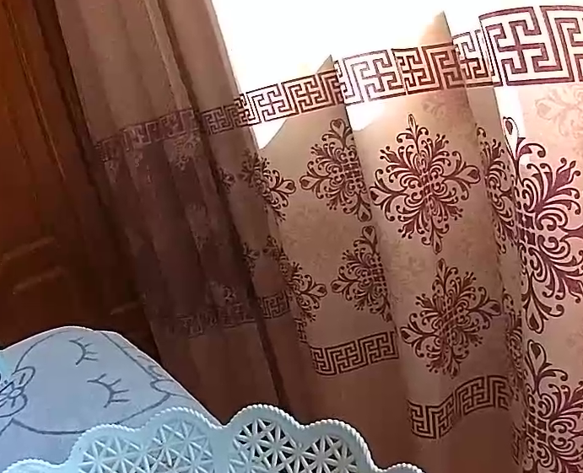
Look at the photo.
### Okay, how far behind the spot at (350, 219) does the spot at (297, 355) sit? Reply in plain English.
Approximately 13.6 in.

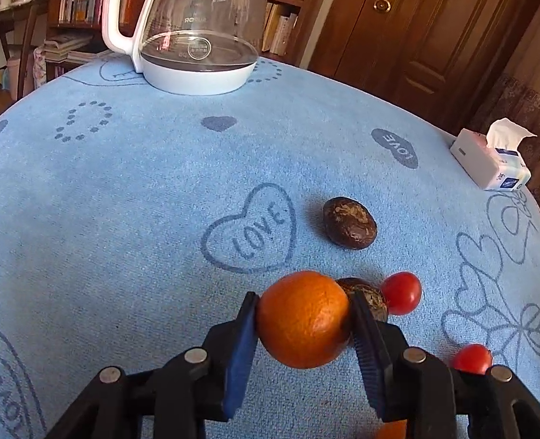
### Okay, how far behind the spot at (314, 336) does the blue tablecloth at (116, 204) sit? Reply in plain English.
Approximately 3.2 in.

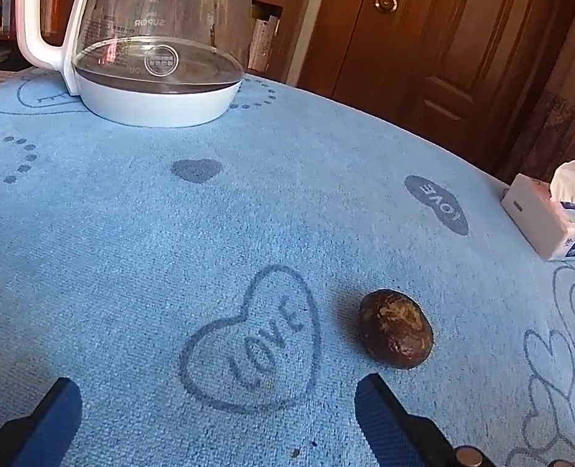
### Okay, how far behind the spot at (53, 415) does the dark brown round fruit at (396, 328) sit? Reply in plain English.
Approximately 3.4 in.

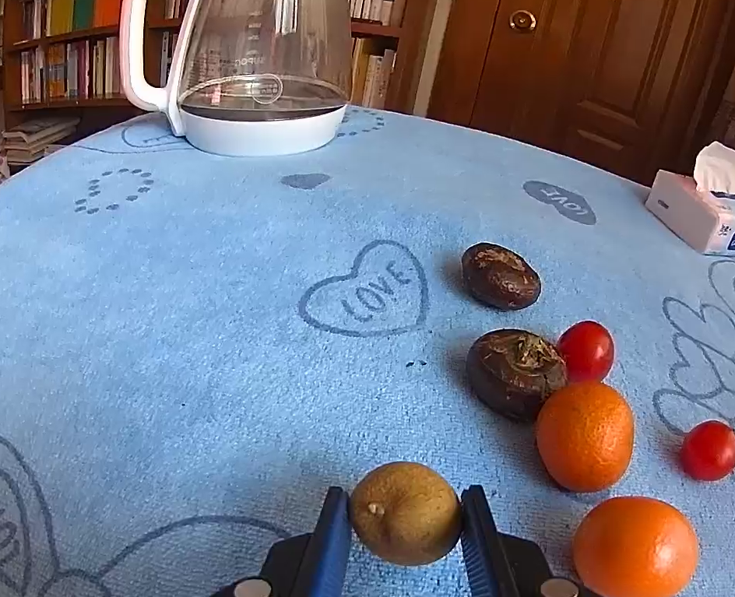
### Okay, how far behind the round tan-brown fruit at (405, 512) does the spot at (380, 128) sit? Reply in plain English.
Approximately 13.7 in.

